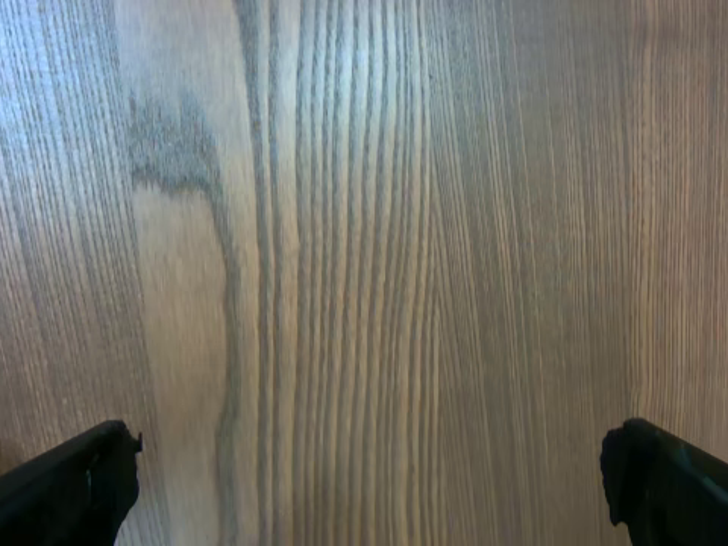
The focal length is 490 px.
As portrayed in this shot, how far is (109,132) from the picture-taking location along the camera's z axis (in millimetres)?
240

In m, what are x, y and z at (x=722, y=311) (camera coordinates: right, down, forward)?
(0.223, 0.024, 0.297)

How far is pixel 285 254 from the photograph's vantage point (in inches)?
10.13

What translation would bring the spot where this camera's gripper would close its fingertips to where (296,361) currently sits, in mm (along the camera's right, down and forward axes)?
(-37, 13, 168)

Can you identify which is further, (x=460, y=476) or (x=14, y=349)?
(x=460, y=476)

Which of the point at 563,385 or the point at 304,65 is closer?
the point at 304,65

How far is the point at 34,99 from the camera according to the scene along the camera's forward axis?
0.770ft

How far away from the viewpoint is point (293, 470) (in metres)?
0.27

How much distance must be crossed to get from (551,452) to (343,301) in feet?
0.51

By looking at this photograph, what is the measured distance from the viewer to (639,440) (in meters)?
0.09

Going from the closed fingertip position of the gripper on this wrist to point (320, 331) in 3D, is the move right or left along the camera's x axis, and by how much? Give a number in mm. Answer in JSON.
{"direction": "left", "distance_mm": 24}

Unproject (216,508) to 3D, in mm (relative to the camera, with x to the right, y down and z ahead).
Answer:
(-79, 126, 264)

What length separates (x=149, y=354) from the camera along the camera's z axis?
25.2cm

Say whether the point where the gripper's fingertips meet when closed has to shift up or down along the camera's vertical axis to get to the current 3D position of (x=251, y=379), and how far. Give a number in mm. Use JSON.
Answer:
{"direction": "down", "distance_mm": 22}

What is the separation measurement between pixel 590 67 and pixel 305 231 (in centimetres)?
18.4

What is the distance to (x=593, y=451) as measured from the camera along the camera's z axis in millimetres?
293

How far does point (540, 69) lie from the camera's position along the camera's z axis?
0.876 feet

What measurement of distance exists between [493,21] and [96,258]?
239 millimetres

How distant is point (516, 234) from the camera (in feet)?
0.90

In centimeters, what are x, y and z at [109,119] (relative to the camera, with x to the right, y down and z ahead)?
(-12.3, -7.4, 24.0)

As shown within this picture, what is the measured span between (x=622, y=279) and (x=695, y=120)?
104 millimetres

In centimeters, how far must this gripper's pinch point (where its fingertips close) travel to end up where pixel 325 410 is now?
17.8

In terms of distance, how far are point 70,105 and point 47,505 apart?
222mm

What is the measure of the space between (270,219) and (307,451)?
0.13 meters

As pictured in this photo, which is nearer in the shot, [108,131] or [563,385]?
[108,131]
